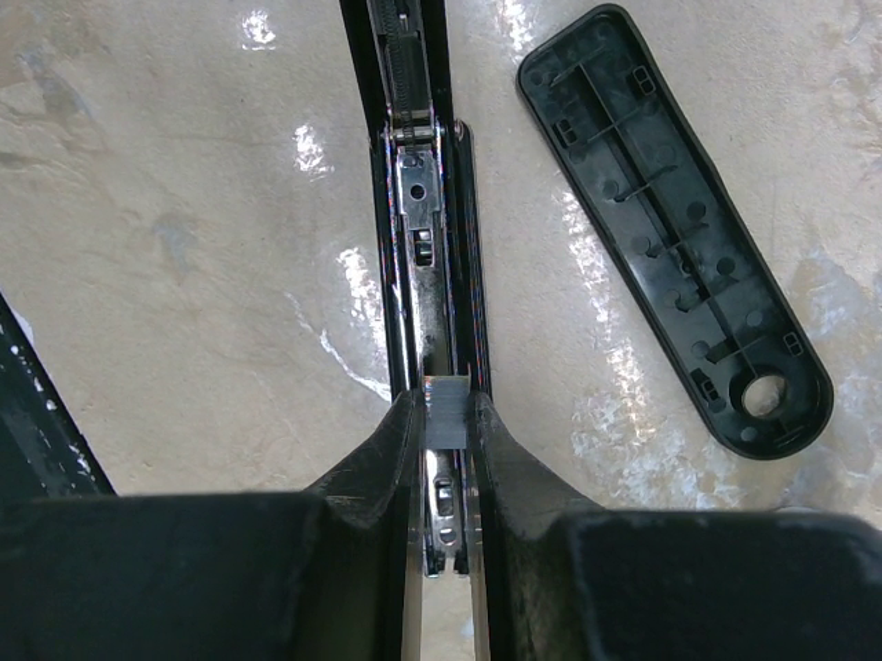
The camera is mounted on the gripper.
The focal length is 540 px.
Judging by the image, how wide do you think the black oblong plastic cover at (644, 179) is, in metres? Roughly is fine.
0.04 metres.

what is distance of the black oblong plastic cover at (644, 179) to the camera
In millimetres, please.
168 millimetres.

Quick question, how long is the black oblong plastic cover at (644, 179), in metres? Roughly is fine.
0.16 metres.

